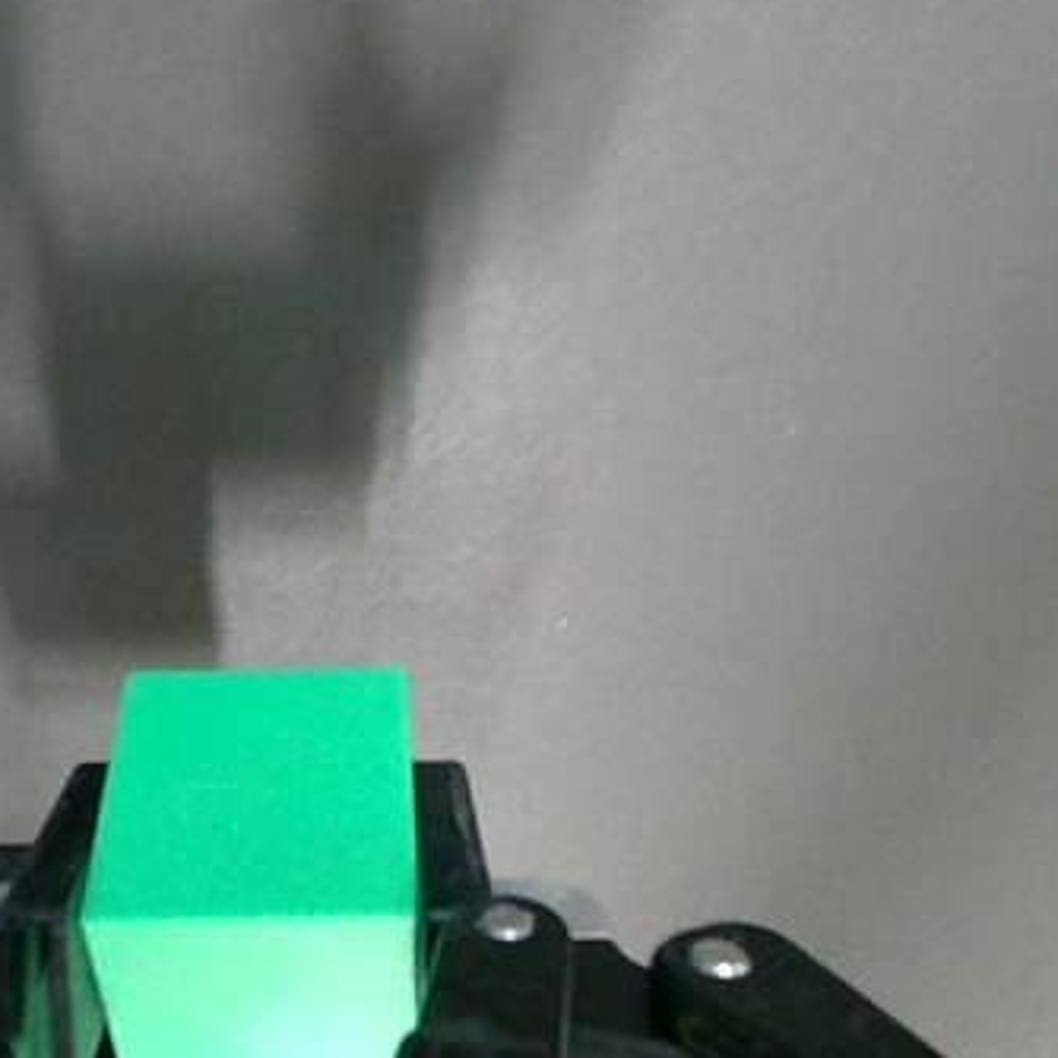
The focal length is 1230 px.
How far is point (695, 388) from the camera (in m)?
0.177
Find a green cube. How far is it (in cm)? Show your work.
Pixel: (254, 872)
Opposite edges: (86, 882), (415, 875)
Span in pixels = sqrt((415 - 86)**2 + (882 - 875)**2) = 329 px
Actual span ~ 3.4 cm
Distance from the camera = focal length * actual span / span in pixels = 1230 * 3.4 / 329 = 12.7 cm
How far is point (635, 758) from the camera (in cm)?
22.2
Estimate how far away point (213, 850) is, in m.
0.130
